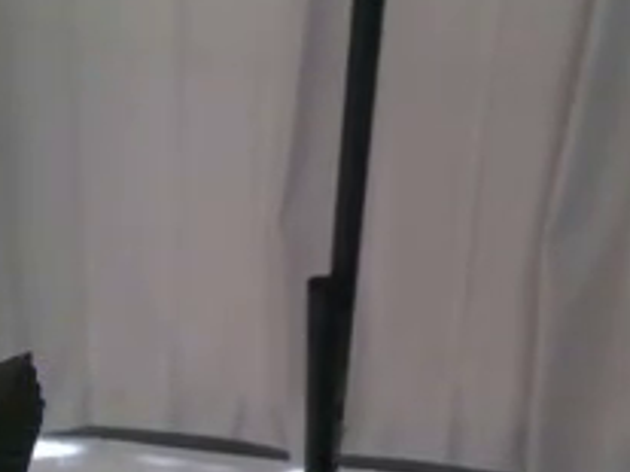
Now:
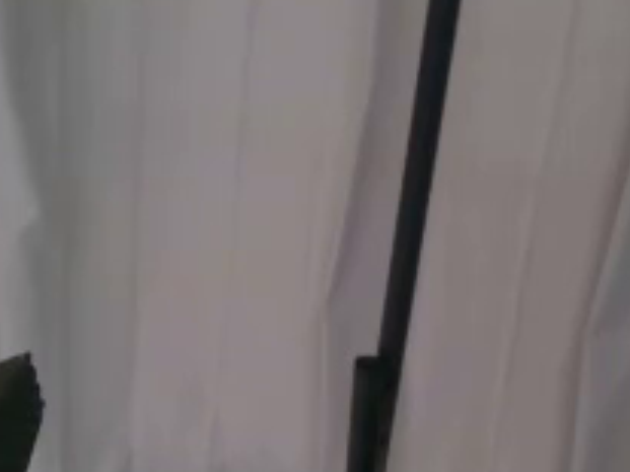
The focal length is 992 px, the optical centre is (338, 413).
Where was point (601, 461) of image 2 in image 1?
[563, 364]
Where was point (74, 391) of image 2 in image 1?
[29, 326]
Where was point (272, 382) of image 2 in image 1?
[228, 304]
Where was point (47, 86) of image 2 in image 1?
out of view
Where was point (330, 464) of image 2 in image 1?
[292, 383]
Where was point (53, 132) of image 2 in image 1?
out of view
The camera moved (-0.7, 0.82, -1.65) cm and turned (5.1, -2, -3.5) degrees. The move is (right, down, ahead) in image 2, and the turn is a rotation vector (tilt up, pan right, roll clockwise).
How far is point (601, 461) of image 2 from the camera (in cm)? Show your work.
Same point in image 1: (563, 364)
Lens distortion: small
Without the rotation = (563, 364) rotated by (-5.1, 2, 3.5) degrees = (600, 467)
Parallax in y = 467 - 461 = 6 px, too small to triangulate
Estimated depth ≈ 162.4 cm
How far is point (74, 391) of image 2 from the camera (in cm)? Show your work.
Same point in image 1: (29, 326)
Lens distortion: small
Without the rotation = (29, 326) rotated by (-5.1, 2, 3.5) degrees = (71, 398)
Parallax in y = 398 - 391 = 7 px, too small to triangulate
Estimated depth ≈ 169.6 cm
